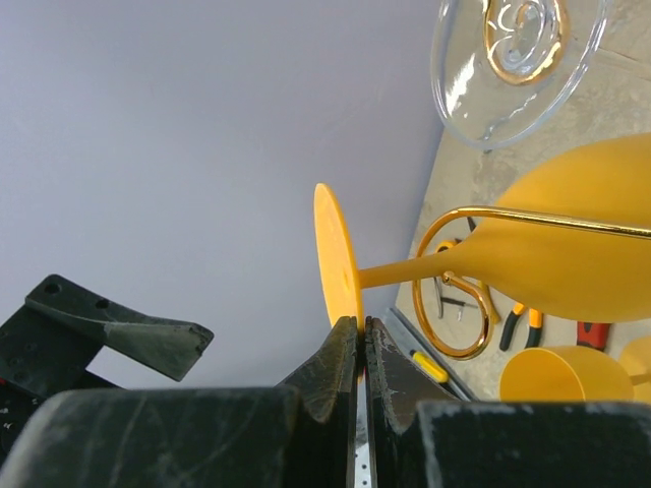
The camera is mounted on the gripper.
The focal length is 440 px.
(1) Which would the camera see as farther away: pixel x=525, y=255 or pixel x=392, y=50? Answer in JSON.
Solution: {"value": "pixel x=392, y=50"}
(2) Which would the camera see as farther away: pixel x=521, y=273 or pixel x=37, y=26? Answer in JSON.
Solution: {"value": "pixel x=37, y=26"}
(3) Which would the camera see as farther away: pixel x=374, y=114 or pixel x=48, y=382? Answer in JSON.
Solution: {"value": "pixel x=374, y=114"}
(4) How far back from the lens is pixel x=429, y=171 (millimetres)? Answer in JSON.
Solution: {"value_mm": 746}
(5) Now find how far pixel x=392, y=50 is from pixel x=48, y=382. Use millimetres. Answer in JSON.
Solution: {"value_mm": 579}
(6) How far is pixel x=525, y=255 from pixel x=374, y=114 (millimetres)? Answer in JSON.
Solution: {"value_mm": 552}
